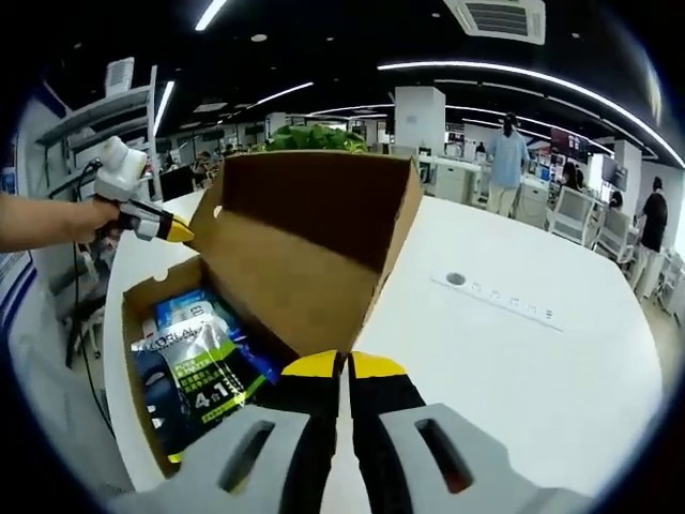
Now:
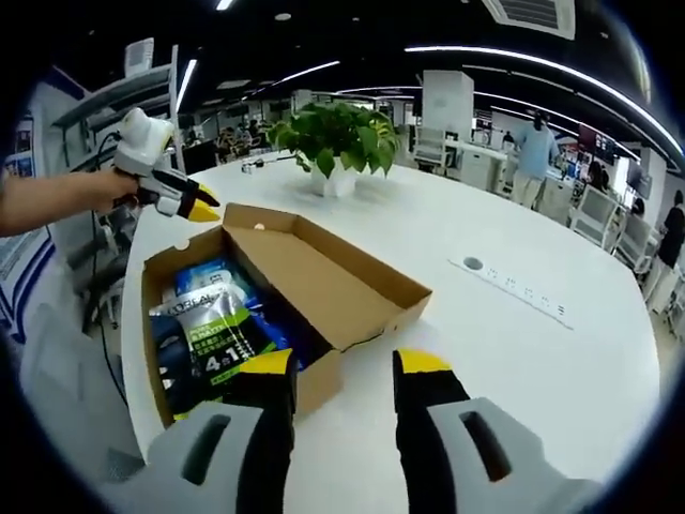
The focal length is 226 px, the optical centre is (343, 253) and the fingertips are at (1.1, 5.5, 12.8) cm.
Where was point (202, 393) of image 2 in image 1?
[195, 431]
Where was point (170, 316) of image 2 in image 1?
[153, 351]
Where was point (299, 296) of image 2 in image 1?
[283, 326]
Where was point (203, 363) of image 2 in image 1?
[191, 401]
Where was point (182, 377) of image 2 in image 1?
[171, 415]
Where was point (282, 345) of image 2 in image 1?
[269, 377]
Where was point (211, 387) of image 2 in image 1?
[203, 424]
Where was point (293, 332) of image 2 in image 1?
[279, 364]
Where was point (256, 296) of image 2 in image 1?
[239, 327]
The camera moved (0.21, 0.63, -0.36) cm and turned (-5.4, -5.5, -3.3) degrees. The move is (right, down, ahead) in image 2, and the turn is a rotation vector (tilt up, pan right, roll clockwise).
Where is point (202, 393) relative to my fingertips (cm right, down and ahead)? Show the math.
Same point in image 1: (195, 431)
Lens distortion: too large to triangulate
Estimated depth ≈ 13.4 cm
Right of the camera ≈ -11.7 cm
Down from the camera ≈ 11.7 cm
From the fingertips = (right, down, depth) - fingertips = (-11.7, 11.7, 13.4) - (1.1, 5.5, 12.8) = (-12.8, 6.2, 0.6) cm
Would the fingertips close on that exact spot? no
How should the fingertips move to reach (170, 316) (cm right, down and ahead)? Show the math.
Same point in image 1: (153, 351)
Lens distortion: too large to triangulate
Estimated depth ≈ 19.4 cm
Right of the camera ≈ -19.6 cm
Down from the camera ≈ 7.2 cm
From the fingertips = (right, down, depth) - fingertips = (-19.6, 7.2, 19.4) - (1.1, 5.5, 12.8) = (-20.7, 1.7, 6.6) cm
Would the fingertips close on that exact spot? no
